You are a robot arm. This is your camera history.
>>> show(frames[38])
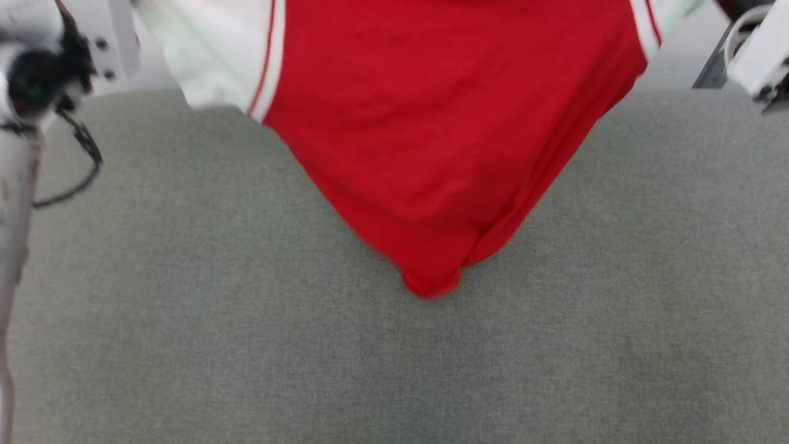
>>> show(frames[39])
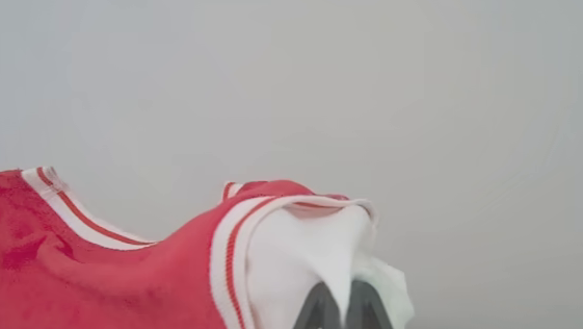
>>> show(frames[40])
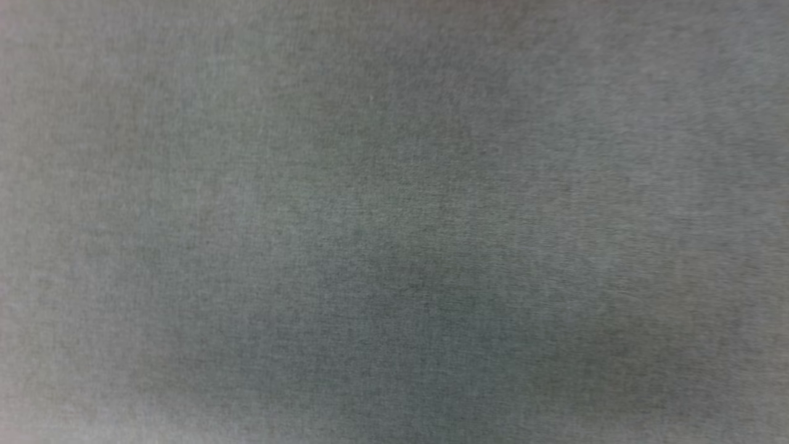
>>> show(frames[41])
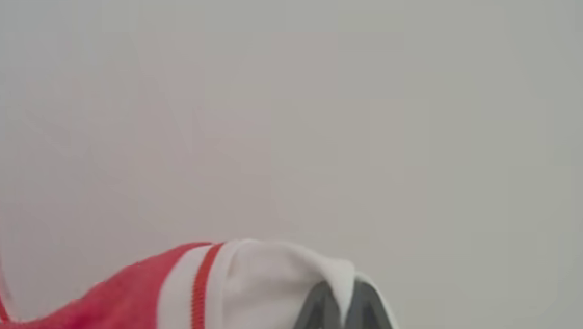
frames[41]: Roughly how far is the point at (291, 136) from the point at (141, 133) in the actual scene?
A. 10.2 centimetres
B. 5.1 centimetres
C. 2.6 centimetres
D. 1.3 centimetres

A

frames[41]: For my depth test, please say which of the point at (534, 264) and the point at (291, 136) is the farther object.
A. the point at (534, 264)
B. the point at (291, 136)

B

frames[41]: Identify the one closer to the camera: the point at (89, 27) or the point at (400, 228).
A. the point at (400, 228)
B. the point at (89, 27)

A

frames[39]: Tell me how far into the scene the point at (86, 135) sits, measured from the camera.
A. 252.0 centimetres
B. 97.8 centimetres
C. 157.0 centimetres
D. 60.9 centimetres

D

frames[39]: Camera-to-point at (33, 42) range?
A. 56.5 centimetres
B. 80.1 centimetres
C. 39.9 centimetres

A

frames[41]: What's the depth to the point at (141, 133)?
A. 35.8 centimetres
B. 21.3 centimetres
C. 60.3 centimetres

A

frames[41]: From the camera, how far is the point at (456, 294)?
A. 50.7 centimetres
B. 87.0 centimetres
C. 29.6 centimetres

C

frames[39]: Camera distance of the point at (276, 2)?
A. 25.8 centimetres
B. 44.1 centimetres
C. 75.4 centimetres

B

